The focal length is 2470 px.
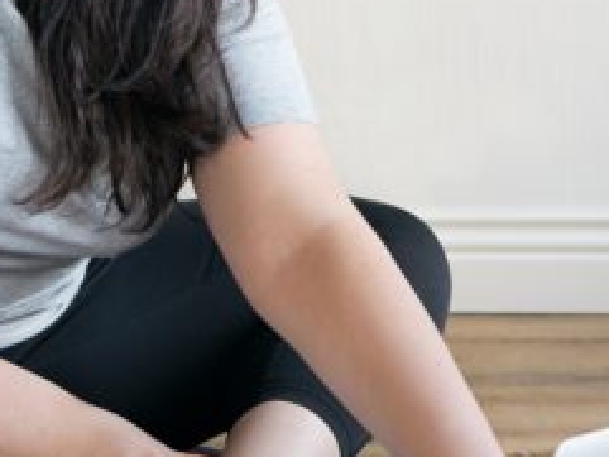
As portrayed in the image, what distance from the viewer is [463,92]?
277cm

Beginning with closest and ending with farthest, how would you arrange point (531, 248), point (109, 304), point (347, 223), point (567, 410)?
point (347, 223)
point (109, 304)
point (567, 410)
point (531, 248)

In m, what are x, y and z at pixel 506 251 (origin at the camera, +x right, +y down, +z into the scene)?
(0.23, 0.03, 2.79)

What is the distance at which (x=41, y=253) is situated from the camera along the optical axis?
5.95ft

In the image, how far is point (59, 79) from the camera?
1711 millimetres

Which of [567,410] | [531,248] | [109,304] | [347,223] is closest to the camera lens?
[347,223]

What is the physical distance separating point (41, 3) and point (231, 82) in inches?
5.6

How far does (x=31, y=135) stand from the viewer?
1738 millimetres

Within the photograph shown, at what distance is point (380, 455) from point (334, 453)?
1.20 feet

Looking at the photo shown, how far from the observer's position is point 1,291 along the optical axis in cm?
185

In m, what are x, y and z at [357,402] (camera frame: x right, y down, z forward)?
(0.03, 0.11, 1.55)

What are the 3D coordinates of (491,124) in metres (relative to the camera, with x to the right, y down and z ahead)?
(0.21, -0.12, 2.78)

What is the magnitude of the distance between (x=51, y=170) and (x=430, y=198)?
44.7 inches

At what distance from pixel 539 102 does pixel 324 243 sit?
1158mm

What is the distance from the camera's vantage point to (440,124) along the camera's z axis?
9.13 ft

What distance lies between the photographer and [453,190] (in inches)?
111

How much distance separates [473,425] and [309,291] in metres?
0.22

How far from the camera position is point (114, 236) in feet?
5.96

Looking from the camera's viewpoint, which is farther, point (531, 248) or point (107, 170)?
point (531, 248)

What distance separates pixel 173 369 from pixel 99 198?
0.24 m

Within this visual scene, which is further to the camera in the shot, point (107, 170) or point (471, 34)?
point (471, 34)

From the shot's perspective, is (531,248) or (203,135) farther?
(531,248)

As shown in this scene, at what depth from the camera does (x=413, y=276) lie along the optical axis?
79.5 inches
